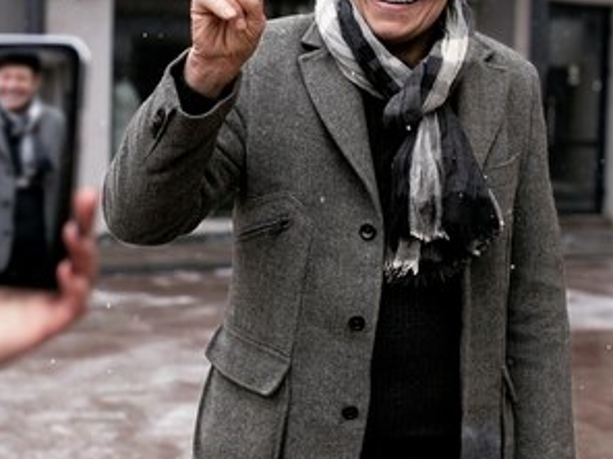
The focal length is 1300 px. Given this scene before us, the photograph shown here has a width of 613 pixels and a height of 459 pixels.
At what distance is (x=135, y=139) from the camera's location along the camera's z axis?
7.63 feet

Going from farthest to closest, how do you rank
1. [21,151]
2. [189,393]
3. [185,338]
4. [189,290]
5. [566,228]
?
[566,228]
[189,290]
[185,338]
[189,393]
[21,151]

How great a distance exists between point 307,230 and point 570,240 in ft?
46.6

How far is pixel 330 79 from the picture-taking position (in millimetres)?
2550

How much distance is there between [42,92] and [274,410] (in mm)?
1360

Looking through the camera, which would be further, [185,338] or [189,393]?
[185,338]

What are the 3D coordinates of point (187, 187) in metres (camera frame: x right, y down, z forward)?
(-0.21, -0.08, 2.32)

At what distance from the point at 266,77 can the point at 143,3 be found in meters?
13.2

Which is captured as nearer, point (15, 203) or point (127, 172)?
point (15, 203)

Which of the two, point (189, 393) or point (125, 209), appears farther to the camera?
point (189, 393)

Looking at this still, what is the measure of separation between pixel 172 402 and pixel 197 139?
5.23 m

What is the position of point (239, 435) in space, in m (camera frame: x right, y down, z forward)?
(-0.13, 0.40, 2.51)

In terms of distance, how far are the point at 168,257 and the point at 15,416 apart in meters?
7.25

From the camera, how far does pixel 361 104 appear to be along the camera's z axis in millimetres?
2549

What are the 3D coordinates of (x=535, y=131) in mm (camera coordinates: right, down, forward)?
(484, -208, 2764)

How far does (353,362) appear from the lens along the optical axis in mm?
2477

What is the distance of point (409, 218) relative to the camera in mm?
2452

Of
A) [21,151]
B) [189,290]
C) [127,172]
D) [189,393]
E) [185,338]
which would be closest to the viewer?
[21,151]

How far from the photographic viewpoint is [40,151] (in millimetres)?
1205

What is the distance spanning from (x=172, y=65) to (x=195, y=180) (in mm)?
219

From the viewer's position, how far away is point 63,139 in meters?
1.21

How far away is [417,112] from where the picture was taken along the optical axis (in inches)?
98.2

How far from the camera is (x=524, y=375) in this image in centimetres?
273
